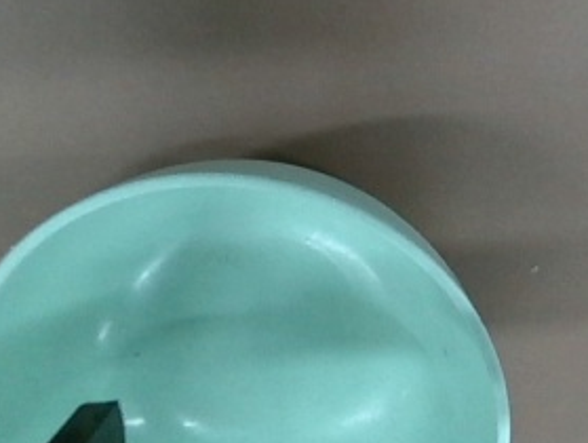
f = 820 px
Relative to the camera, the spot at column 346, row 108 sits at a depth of 22.4 centimetres.
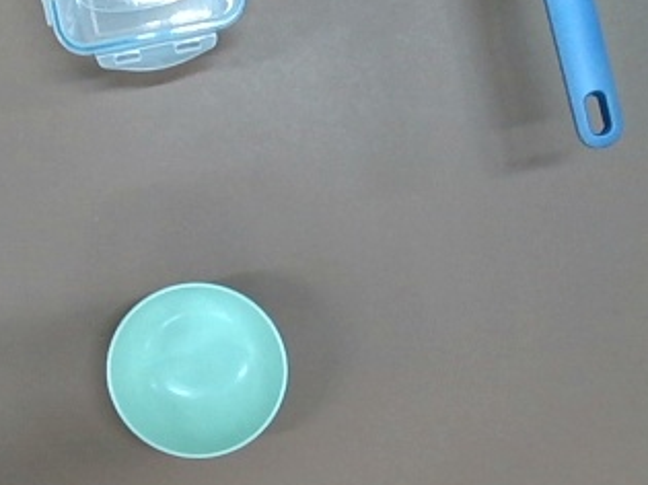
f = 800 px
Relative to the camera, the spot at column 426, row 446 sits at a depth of 65.7 centimetres.
